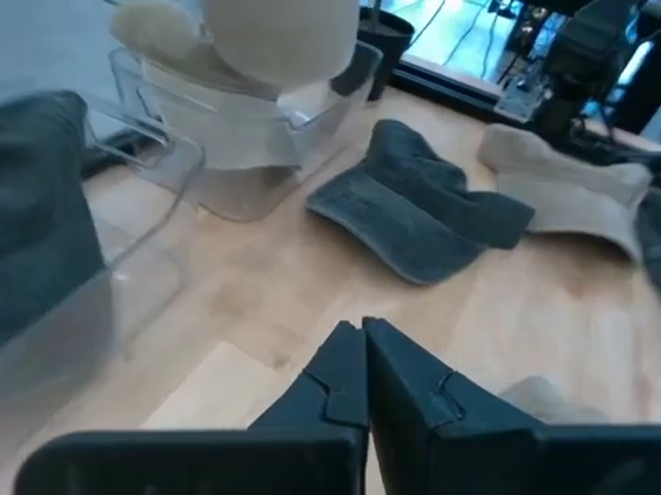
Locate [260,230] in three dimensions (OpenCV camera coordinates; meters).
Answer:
(-0.063, -0.016, 0.403)

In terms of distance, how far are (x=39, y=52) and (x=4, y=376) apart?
3.071 meters

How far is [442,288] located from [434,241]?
0.042 metres

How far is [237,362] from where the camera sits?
29.9cm

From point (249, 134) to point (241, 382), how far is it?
0.192 m

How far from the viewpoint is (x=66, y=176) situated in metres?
0.275

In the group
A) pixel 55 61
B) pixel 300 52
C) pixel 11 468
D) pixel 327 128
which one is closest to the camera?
pixel 11 468

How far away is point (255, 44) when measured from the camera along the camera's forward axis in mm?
339

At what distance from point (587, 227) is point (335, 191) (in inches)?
9.83

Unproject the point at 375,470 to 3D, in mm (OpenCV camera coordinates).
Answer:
(26, 133, 264)

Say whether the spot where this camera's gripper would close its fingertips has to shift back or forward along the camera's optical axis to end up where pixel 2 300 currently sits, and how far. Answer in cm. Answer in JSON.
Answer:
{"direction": "forward", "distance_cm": 12.2}

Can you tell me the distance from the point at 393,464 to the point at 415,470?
0.013 m

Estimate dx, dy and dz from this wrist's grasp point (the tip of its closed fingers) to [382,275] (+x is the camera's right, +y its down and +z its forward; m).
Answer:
(0.038, 0.004, 0.281)

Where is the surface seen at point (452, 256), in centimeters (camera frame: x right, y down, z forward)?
(11.0, 0.8, 40.7)

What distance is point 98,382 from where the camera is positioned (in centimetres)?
26.8

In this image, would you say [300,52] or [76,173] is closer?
[76,173]

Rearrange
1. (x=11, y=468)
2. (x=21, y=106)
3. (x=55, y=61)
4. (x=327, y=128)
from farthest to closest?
1. (x=55, y=61)
2. (x=327, y=128)
3. (x=21, y=106)
4. (x=11, y=468)

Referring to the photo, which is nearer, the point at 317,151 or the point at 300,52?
the point at 300,52

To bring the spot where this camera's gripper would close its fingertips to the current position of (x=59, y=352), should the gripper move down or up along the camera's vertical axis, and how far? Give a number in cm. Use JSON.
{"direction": "down", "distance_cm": 4.0}

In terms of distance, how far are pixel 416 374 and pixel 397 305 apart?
0.297m

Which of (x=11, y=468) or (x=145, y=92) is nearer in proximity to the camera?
(x=11, y=468)

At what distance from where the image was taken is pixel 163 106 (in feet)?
1.183

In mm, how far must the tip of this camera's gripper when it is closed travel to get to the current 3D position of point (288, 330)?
225

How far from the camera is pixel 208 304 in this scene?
0.330 meters

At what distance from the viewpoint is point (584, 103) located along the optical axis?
0.635 m

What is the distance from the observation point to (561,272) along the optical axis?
1.460 ft

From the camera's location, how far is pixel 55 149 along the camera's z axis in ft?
0.869
